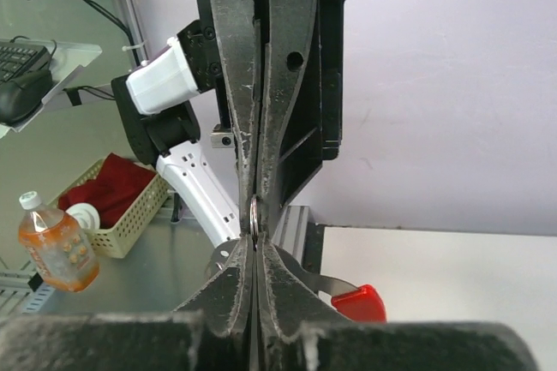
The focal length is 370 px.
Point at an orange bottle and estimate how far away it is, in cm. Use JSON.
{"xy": [51, 238], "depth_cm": 61.6}
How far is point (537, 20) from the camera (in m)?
0.543
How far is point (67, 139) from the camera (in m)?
1.005
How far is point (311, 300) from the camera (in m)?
0.085
